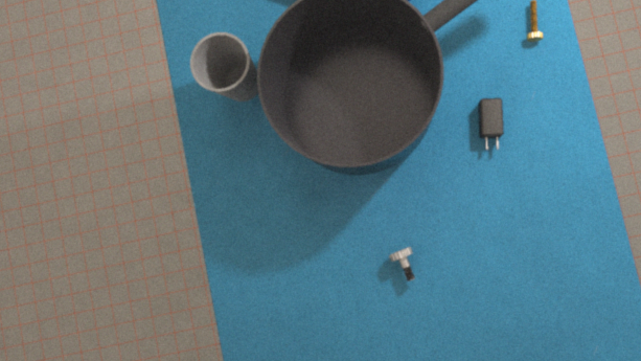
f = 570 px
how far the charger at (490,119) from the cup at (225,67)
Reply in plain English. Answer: Roughly 33.5 cm in a straight line.
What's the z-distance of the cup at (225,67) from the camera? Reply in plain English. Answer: 73.0 cm from the camera.
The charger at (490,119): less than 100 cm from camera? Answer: Yes.
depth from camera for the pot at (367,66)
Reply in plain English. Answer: I'd estimate 72.2 cm.
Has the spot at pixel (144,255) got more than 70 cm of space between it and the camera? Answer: Yes.
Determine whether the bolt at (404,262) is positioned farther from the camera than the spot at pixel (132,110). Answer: No.
